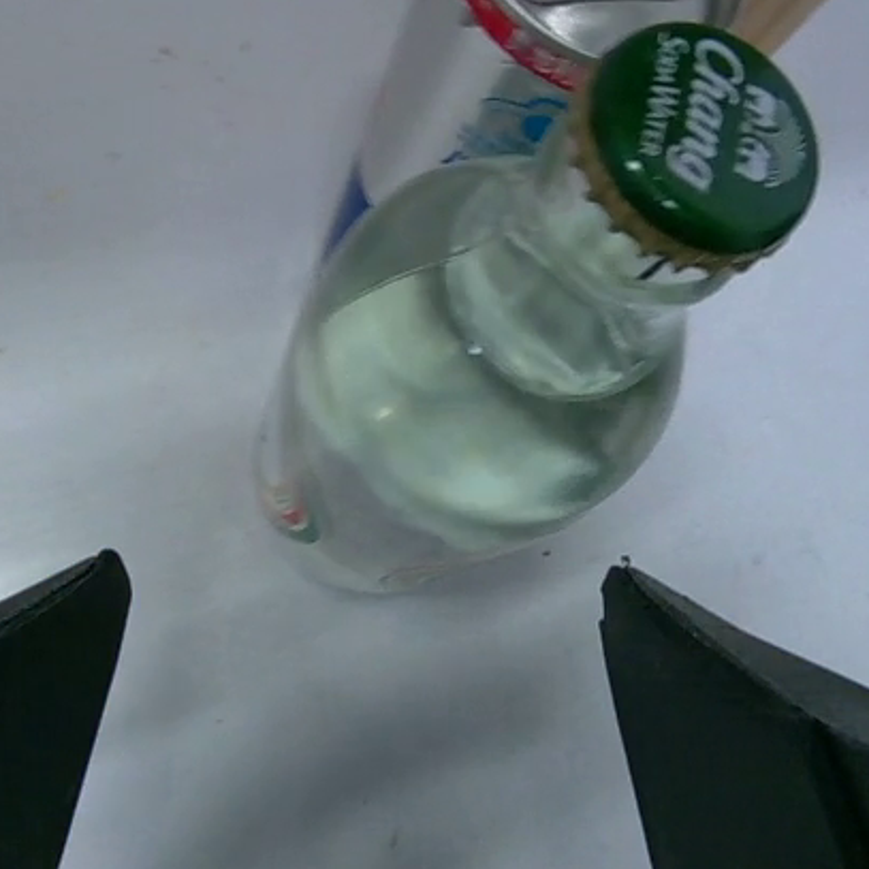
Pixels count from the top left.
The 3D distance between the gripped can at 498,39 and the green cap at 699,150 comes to 6 cm.
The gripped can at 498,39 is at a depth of 13 cm.
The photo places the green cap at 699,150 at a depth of 8 cm.
